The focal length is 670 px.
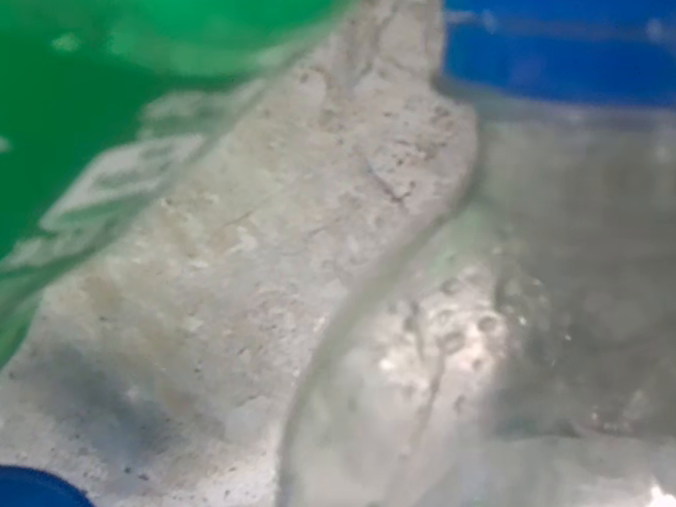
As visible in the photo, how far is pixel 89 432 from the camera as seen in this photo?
153 millimetres

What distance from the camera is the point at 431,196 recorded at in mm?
98

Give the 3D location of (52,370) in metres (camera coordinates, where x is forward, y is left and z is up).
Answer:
(0.151, 0.048, -0.019)

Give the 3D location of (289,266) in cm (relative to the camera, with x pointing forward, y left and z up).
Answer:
(11.5, 0.6, -0.2)

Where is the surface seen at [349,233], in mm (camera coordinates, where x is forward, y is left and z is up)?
(107, -3, 3)

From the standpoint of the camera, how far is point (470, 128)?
91 millimetres

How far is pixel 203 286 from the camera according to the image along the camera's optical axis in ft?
0.412

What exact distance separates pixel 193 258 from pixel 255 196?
17mm

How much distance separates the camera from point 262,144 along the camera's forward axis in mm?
109

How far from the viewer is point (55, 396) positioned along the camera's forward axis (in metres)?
0.153

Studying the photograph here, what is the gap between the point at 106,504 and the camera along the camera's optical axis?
16.0cm

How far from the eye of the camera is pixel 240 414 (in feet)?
0.436

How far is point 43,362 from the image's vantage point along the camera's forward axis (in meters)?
0.151
